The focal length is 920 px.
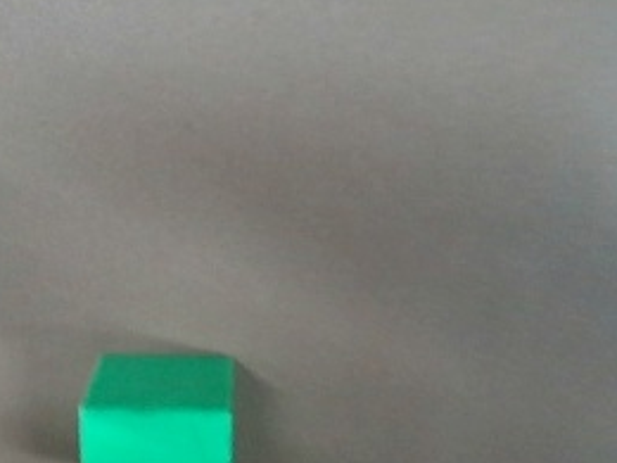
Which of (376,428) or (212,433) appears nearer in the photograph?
(212,433)

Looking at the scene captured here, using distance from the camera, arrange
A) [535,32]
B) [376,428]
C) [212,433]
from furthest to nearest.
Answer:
1. [376,428]
2. [535,32]
3. [212,433]

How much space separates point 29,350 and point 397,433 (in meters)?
0.101

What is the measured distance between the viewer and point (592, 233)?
239 mm

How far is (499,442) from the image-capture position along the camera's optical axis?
9.89 inches

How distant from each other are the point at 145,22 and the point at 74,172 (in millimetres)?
40

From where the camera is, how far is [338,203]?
232mm

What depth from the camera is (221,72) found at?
0.222 metres

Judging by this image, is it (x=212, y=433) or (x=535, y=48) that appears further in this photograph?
(x=535, y=48)

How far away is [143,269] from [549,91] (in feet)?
0.354

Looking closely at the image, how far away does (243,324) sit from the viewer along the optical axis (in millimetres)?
238

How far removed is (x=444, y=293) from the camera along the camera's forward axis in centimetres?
24.0

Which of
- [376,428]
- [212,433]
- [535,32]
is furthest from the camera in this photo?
[376,428]

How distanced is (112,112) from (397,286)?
0.084m

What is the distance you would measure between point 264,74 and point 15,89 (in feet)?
0.198

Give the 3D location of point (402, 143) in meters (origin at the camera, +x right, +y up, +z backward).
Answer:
(0.022, 0.021, -0.229)

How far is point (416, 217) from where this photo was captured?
0.234m

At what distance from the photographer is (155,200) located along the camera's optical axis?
0.748 ft

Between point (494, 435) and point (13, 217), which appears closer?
point (13, 217)

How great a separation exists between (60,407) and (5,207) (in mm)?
56

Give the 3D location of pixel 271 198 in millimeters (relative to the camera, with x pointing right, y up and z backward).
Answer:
(-10, 8, -230)

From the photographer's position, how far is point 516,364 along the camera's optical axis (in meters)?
0.246

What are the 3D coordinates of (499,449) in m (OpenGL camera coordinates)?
(0.051, -0.059, -0.252)
